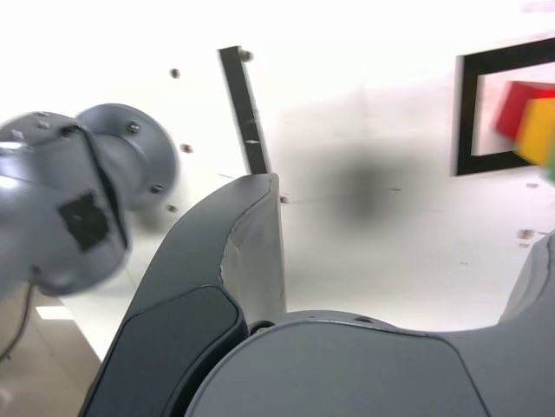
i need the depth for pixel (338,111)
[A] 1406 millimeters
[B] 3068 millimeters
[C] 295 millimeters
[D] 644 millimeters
C
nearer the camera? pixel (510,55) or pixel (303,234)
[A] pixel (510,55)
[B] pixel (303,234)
A
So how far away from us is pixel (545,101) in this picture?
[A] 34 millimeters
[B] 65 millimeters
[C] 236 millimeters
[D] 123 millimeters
C
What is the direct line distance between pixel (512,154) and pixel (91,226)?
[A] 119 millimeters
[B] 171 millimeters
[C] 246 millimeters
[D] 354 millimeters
D
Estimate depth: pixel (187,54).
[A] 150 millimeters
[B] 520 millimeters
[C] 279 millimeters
C
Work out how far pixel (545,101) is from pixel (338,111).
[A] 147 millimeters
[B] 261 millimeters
A
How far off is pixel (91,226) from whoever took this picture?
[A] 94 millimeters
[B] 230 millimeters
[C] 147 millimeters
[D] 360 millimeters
B
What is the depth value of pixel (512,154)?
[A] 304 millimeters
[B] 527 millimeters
A
